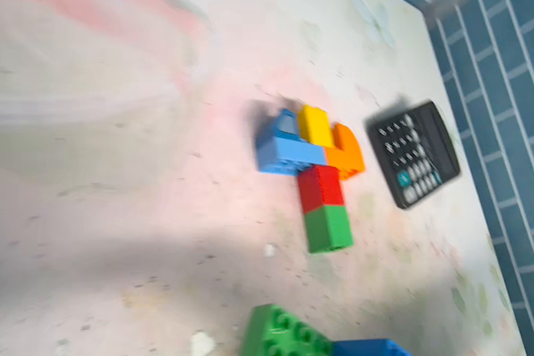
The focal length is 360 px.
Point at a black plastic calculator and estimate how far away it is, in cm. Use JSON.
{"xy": [408, 136], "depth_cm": 50.2}
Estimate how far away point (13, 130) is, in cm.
21.8
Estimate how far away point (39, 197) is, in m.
0.218
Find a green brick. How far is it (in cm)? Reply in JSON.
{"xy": [327, 223], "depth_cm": 33.5}
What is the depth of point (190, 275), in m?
0.268
